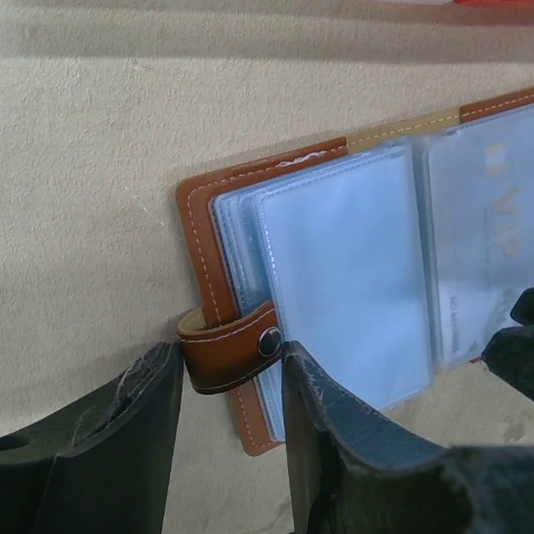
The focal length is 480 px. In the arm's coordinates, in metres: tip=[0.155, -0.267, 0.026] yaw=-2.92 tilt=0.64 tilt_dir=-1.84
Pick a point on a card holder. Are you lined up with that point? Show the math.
Card holder: pixel (223, 327)
Going straight down, the gripper lands at: (230, 352)
Error right in the picture ≈ -0.003 m
Error up in the picture ≈ 0.009 m
Picture right, in the arm's axes = (cos(yaw), sin(yaw)) = (cos(-2.92), sin(-2.92)) = (-0.976, -0.220)
Picture up, in the arm's axes = (-sin(yaw), cos(yaw)) = (0.220, -0.976)
Move = error right * picture right + error up * picture up = -0.003 * (-0.976, -0.220) + 0.009 * (0.220, -0.976) = (0.005, -0.008) m
Goal = tip + move = (0.155, -0.267) + (0.005, -0.008) = (0.160, -0.275) m
Length of the move = sqrt(0.005^2 + (-0.008)^2) = 0.009 m
Lined up (within 0.02 m)? 0.009 < 0.02, so yes
